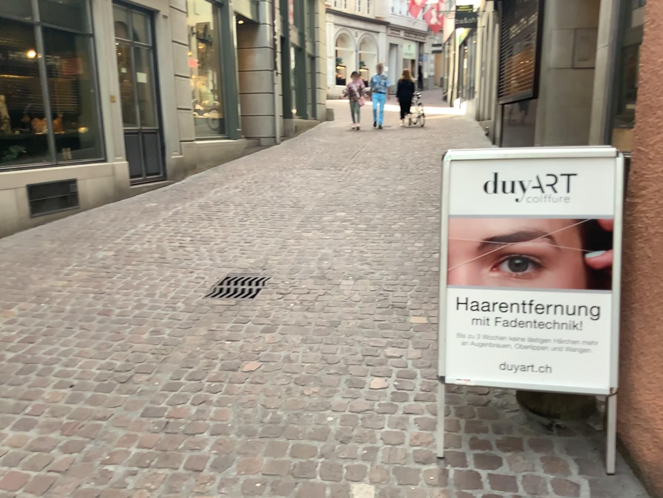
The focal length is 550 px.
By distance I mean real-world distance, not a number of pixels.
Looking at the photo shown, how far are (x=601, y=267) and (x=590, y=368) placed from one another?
1.21 feet

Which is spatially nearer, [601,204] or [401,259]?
[601,204]

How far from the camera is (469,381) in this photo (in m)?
2.07

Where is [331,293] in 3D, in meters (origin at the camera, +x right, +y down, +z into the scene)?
(0.04, 0.31, 3.83)

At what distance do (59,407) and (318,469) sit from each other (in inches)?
52.0

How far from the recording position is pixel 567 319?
6.58 feet

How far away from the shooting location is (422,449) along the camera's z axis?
216 cm

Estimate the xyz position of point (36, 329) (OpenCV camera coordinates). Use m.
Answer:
(-1.78, 0.49, 3.37)

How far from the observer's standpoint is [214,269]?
4430 mm

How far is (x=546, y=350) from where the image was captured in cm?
203

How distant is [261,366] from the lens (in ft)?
9.45

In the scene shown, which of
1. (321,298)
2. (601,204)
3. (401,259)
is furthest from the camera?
(401,259)

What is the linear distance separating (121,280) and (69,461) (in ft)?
7.15

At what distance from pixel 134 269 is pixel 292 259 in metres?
1.29

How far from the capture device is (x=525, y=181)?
2.04 metres

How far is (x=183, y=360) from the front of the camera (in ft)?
9.73

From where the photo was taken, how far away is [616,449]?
202 cm

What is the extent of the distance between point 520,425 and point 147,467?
1514 millimetres

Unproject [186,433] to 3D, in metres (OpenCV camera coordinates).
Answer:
(-0.60, 0.79, 2.35)

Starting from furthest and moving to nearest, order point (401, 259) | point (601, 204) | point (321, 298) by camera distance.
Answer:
point (401, 259)
point (321, 298)
point (601, 204)

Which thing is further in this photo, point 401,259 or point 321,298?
point 401,259

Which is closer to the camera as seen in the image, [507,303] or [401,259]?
[507,303]

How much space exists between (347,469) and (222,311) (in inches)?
69.5
